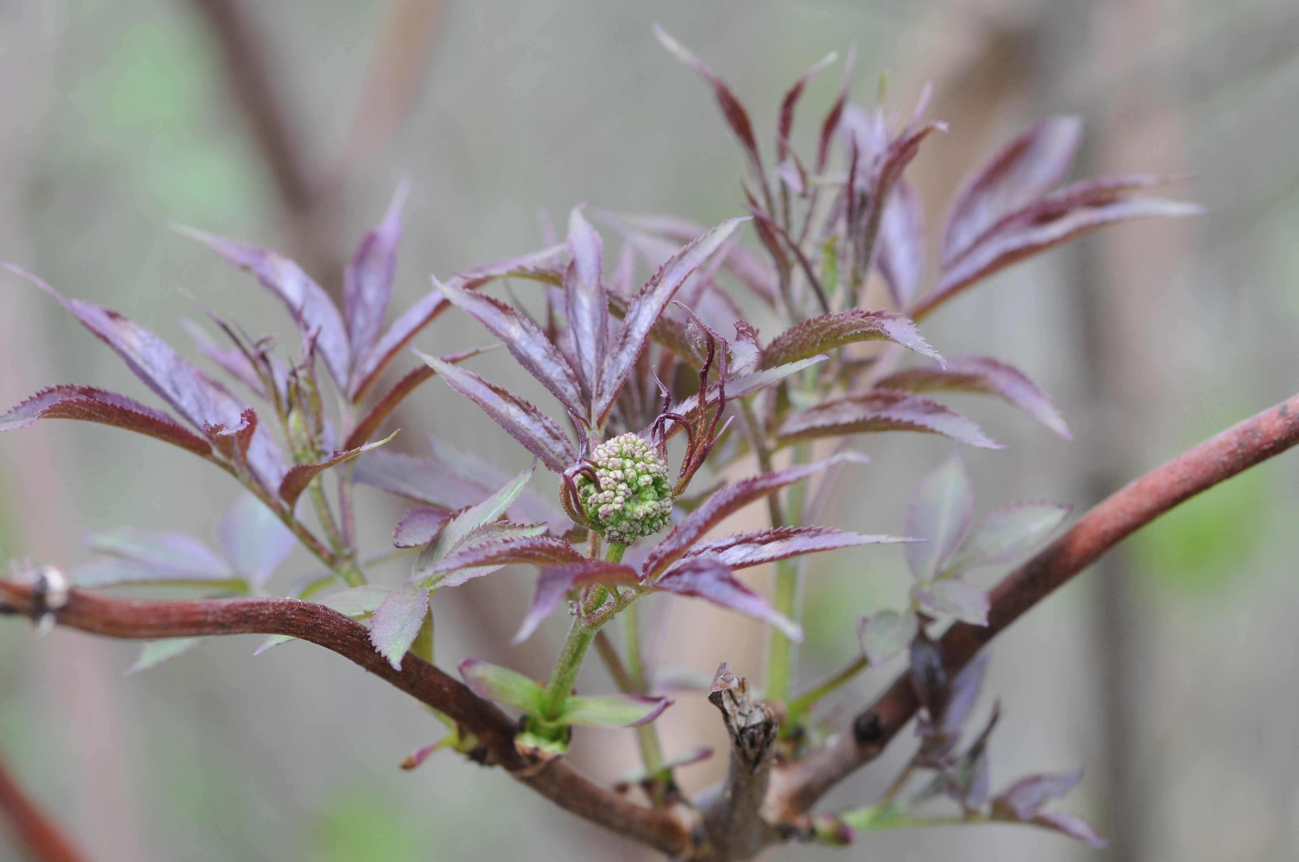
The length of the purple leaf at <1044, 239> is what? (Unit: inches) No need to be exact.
approx. 2 inches
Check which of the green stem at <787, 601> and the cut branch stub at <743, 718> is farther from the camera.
the green stem
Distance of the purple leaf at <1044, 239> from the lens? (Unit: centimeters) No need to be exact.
approx. 25 centimeters
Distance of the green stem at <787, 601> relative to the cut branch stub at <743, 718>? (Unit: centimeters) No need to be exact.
approx. 6 centimeters
